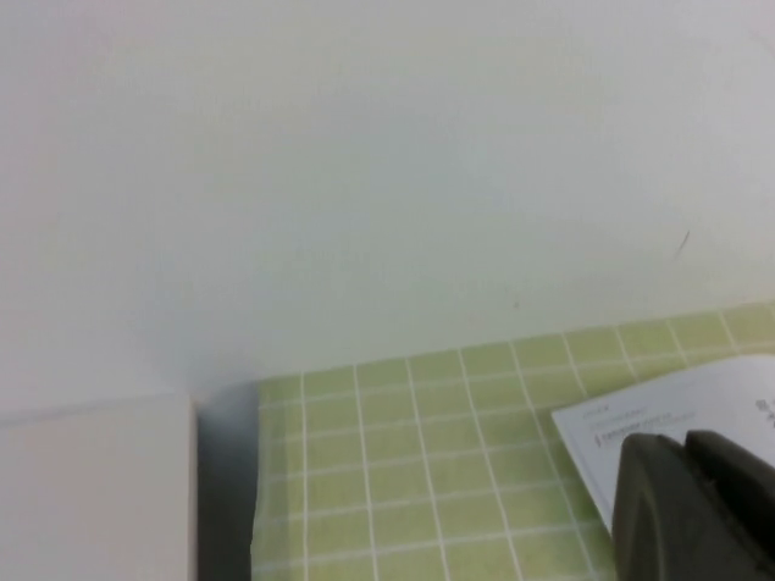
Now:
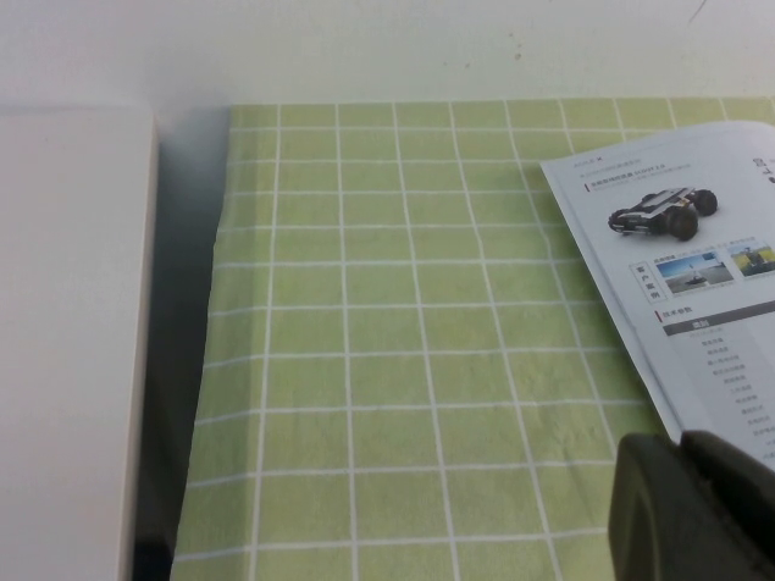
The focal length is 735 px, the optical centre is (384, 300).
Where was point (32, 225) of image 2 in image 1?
[84, 540]
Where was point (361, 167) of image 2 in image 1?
[383, 433]
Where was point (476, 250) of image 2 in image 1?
[500, 520]
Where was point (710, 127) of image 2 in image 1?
[709, 365]
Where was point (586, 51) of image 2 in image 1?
[580, 291]
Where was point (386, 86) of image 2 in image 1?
[398, 343]
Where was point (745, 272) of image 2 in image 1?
hidden
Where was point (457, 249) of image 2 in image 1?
[481, 521]
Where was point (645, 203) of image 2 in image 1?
hidden
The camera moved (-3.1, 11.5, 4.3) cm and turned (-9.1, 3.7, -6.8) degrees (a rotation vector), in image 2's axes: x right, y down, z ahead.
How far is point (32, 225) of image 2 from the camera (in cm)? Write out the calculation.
Same point in image 1: (84, 540)
Lens distortion: small
Corrected for the turn = (84, 540) rotated by (9.1, -3.7, 6.8) degrees = (19, 382)
Parallax in y = 382 − 225 = 157 px
Pixels from centre = 382 − 300 = 82 px
Depth = (focal length × move down − pixels from centre × move ahead) ÷ parallax = (735 × 11.5 − 82 × 4.3) ÷ 157 = (8452.5 − 352.6) ÷ 157 = 8099.9 ÷ 157 = 51.6 cm
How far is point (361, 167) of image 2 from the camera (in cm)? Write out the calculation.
Same point in image 1: (383, 433)
Lens distortion: small
Corrected for the turn = (383, 433) rotated by (9.1, -3.7, 6.8) degrees = (327, 311)
Parallax in y = 311 − 167 = 144 px
Pixels from centre = 311 − 300 = 11 px
Depth = (focal length × move down − pixels from centre × move ahead) ÷ parallax = (735 × 11.5 − 11 × 4.3) ÷ 144 = (8452.5 − 47.3) ÷ 144 = 8405.2 ÷ 144 = 58.4 cm
